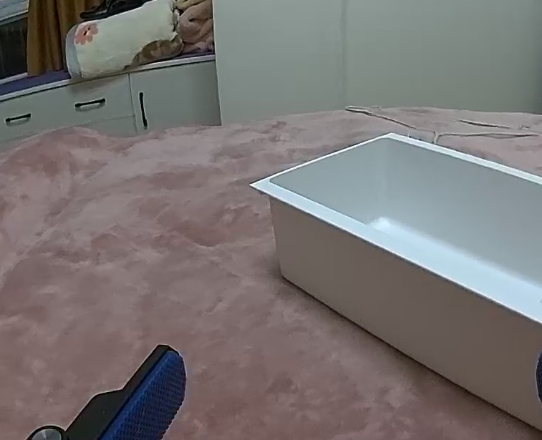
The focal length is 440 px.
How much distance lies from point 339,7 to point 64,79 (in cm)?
110.7

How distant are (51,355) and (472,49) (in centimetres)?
145.8

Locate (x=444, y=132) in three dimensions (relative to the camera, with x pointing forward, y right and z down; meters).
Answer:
(0.677, 0.283, -0.148)

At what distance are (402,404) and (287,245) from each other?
16.6 centimetres

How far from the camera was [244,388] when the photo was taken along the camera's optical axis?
289mm

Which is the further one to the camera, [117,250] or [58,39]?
[58,39]

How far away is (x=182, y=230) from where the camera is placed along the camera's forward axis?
0.48 m

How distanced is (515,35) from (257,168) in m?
1.22

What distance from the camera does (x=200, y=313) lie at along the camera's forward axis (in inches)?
14.20

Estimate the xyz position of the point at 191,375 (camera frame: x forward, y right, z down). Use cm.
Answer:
(30.1, -6.1, 11.1)

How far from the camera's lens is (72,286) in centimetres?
38.4

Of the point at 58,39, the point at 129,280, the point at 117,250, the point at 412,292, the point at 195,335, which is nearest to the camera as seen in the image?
the point at 412,292

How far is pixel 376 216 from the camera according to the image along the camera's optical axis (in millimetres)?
477

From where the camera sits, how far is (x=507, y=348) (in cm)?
21.1

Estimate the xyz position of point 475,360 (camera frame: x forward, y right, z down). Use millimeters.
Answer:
(240, 124, 88)

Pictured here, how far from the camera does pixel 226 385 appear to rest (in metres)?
0.29

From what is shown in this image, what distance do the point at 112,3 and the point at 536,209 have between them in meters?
1.64

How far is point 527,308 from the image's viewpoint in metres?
0.19

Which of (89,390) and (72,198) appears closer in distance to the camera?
(89,390)

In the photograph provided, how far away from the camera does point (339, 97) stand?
1.31m

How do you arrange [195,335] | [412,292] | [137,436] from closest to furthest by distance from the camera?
[137,436]
[412,292]
[195,335]

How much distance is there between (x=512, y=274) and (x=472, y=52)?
120.0 centimetres
